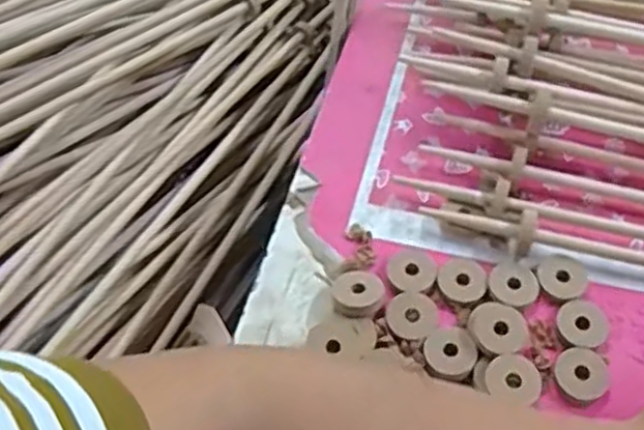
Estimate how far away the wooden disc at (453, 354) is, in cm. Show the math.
Edges: (422, 353), (478, 353)
Actual size ≈ 3.7 cm
Size in the image = 478 - 422 = 56 px
Focal length ≈ 720 px
Depth = focal length · actual size / size in the image = 720 · 3.7 / 56 = 47.6 cm
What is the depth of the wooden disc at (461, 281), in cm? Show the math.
Edges: (436, 281), (486, 281)
Actual size ≈ 3.5 cm
Size in the image = 486 - 436 = 50 px
Depth = focal length · actual size / size in the image = 720 · 3.5 / 50 = 50.4 cm
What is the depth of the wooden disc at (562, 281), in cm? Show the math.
Edges: (537, 278), (588, 278)
Actual size ≈ 3.7 cm
Size in the image = 588 - 537 = 51 px
Depth = focal length · actual size / size in the image = 720 · 3.7 / 51 = 52.2 cm
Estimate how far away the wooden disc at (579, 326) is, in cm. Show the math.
Edges: (555, 323), (609, 323)
Actual size ≈ 3.7 cm
Size in the image = 609 - 555 = 54 px
Depth = focal length · actual size / size in the image = 720 · 3.7 / 54 = 49.3 cm
